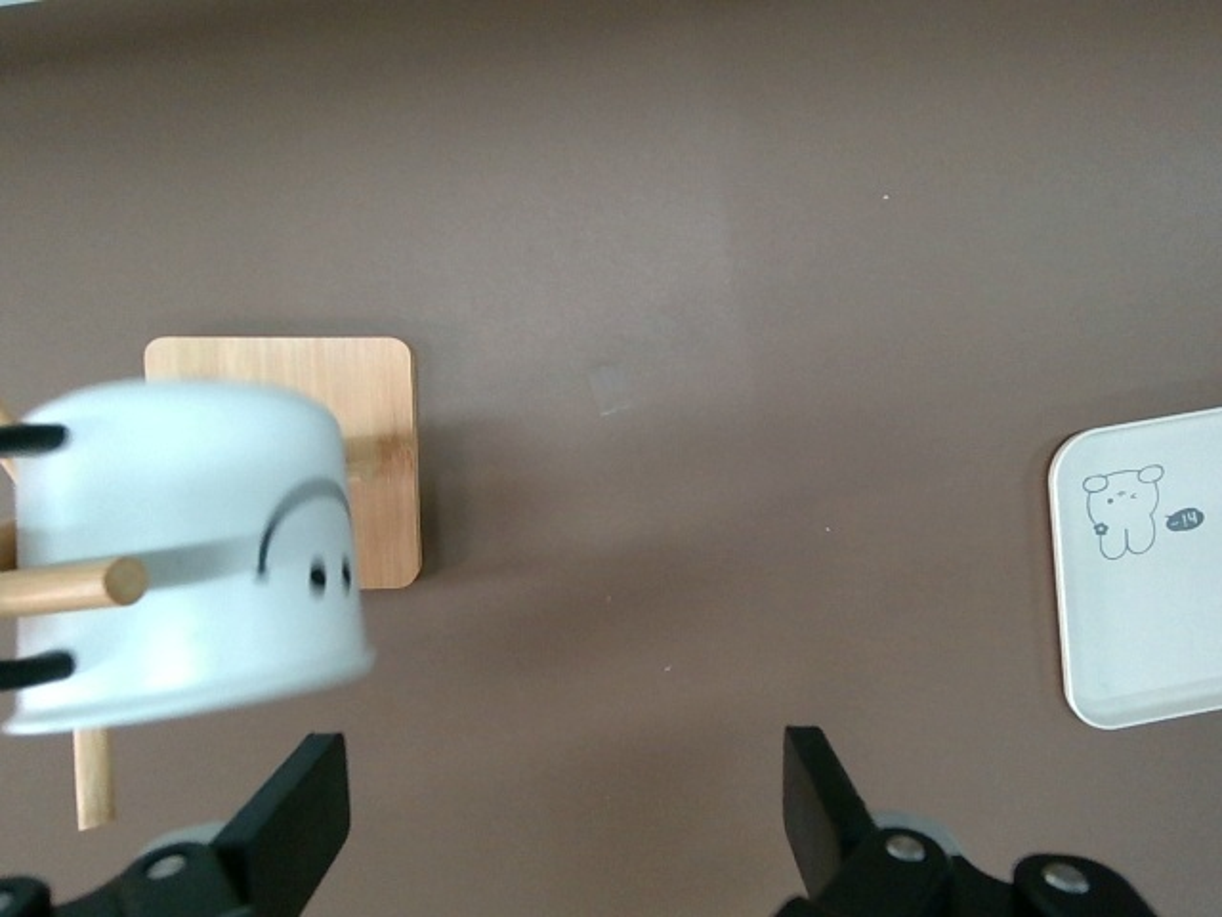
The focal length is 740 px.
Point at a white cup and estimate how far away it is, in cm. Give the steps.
Location: (214, 482)
Edges: (145, 382), (191, 713)
Size in the image = sqrt((191 - 145)**2 + (713 - 382)**2) = 334 px
Actual size ~ 8.4 cm
Depth = focal length * actual size / size in the image = 740 * 8.4 / 334 = 18.6 cm
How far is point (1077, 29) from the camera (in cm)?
47.4
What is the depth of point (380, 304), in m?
0.462
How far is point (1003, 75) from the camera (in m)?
0.474
